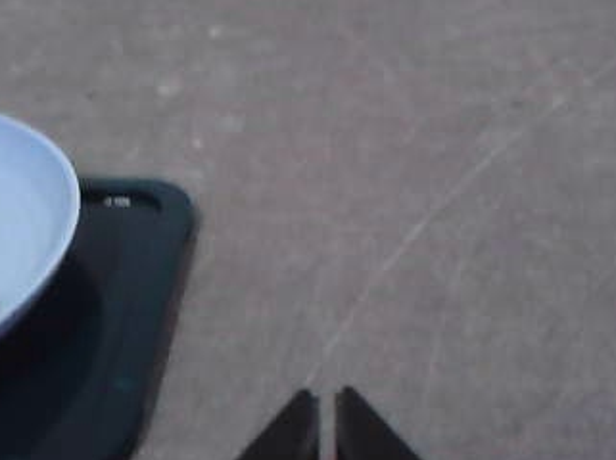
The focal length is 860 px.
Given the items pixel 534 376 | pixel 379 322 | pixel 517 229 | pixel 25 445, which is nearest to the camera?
pixel 25 445

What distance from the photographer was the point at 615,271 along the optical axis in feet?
1.106

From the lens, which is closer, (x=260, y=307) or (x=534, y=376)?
(x=534, y=376)

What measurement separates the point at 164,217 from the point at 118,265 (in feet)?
0.102

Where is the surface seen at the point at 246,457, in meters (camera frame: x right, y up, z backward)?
(-0.007, -0.026, -0.099)

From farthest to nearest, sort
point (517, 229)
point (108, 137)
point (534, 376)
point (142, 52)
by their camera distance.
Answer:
point (142, 52) → point (108, 137) → point (517, 229) → point (534, 376)

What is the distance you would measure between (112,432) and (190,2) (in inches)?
14.74

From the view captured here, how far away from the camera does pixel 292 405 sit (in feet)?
0.375

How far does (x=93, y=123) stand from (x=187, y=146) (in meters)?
0.053

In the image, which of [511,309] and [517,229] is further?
[517,229]

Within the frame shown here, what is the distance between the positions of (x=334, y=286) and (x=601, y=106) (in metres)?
0.210

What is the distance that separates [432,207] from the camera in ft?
1.224

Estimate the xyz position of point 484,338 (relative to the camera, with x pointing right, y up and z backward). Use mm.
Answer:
(62, -38, -305)

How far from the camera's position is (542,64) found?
496 millimetres

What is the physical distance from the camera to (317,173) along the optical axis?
39.4 centimetres

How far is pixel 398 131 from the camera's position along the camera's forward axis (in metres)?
0.428

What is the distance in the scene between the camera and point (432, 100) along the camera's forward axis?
45.7 cm

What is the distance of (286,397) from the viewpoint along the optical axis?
0.282m

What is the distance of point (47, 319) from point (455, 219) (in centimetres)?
16.9

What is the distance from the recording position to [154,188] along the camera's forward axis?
36.9 centimetres

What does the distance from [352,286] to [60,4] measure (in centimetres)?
33.5

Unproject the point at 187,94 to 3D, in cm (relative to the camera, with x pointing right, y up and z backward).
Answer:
(-6.4, 7.2, -45.7)

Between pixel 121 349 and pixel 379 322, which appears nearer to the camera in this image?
pixel 121 349
